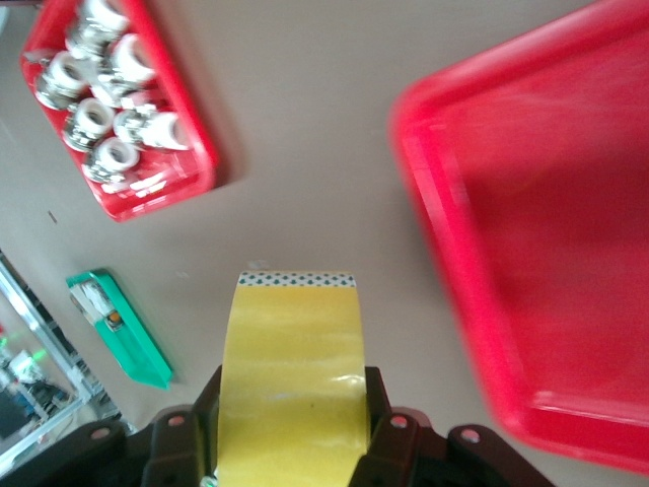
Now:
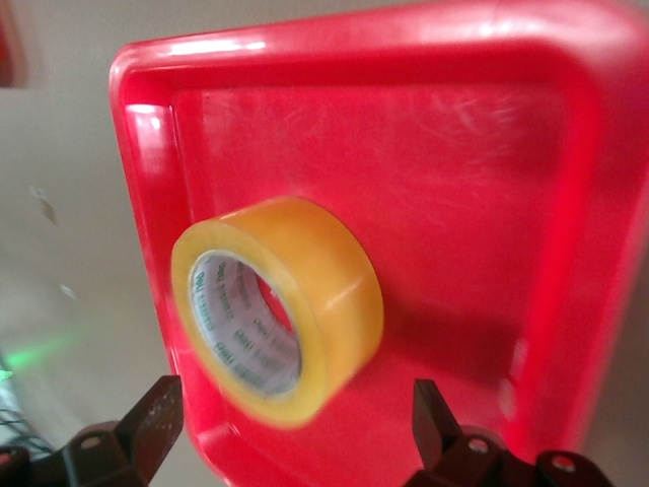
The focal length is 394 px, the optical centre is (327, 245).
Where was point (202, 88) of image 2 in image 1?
[473, 94]
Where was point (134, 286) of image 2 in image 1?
[385, 306]
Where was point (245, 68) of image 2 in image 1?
[559, 48]
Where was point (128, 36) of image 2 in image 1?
[371, 86]
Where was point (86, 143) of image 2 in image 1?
[320, 196]
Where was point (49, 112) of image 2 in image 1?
[272, 186]
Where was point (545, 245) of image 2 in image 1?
out of view
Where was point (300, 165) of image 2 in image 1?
[600, 115]
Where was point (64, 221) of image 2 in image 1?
hidden
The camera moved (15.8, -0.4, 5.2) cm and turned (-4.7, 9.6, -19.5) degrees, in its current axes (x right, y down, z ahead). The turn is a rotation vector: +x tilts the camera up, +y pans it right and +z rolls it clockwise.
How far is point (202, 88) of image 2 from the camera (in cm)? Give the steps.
Same point in image 1: (473, 94)
Lens distortion: small
Corrected for the turn = (473, 94) rotated by (4.7, -9.6, 19.5) degrees = (451, 112)
Shift in x = 451 - 202 = 249 px
Pixels from centre = 451 - 327 = 124 px
Depth = (focal length · move right - pixels from centre · move ahead) / shift = (394 · 15.8 - 124 · 5.2) / 249 = (6225.2 - 644.8) / 249 = 5580.4 / 249 = 22.4 cm
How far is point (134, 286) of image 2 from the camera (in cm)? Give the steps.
Same point in image 1: (385, 306)
Lens distortion: small
Corrected for the turn = (385, 306) rotated by (4.7, -9.6, 19.5) degrees = (302, 278)
Shift in x = 302 - 134 = 168 px
Pixels from centre = 302 - 327 = -25 px
Depth = (focal length · move right - pixels from centre · move ahead) / shift = (394 · 15.8 - (-25) · 5.2) / 168 = (6225.2 - (-130)) / 168 = 6355.2 / 168 = 37.8 cm
